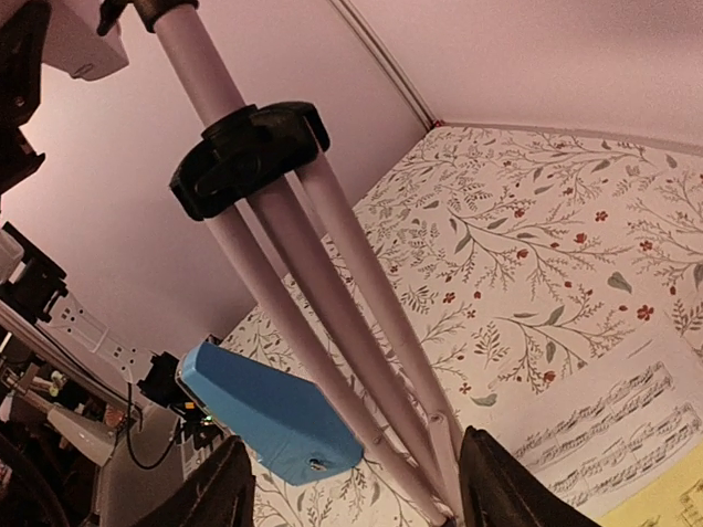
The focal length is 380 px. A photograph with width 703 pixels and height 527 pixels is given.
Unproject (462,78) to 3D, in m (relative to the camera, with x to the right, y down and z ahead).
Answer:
(0.216, -0.358, 0.651)

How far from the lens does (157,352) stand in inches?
31.14

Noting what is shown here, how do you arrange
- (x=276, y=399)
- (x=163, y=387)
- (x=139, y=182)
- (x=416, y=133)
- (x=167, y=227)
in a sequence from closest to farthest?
1. (x=276, y=399)
2. (x=163, y=387)
3. (x=139, y=182)
4. (x=167, y=227)
5. (x=416, y=133)

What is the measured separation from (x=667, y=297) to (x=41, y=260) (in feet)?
2.491

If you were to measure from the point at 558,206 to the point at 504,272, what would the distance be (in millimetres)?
117

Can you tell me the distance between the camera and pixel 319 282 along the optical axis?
14.9 centimetres

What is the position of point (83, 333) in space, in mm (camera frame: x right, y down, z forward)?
(-407, 106, 466)

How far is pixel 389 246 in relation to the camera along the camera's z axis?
61.1cm

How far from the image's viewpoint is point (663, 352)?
9.34 inches

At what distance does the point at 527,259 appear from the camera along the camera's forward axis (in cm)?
40.8

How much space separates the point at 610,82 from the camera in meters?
0.385

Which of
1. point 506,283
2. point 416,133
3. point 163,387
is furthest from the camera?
point 416,133

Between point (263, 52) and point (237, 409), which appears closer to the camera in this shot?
point (237, 409)

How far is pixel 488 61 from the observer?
554mm

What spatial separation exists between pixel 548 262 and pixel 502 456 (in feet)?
1.202

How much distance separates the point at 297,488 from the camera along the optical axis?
39.1cm

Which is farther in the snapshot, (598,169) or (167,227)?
(167,227)

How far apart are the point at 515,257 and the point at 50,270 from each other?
0.635 m

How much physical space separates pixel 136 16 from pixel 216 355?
68.4 centimetres

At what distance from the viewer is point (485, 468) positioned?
0.255 feet

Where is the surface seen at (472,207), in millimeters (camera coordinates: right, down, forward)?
(180, -84, 538)

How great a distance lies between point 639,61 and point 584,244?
0.251m

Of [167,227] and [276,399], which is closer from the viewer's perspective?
[276,399]
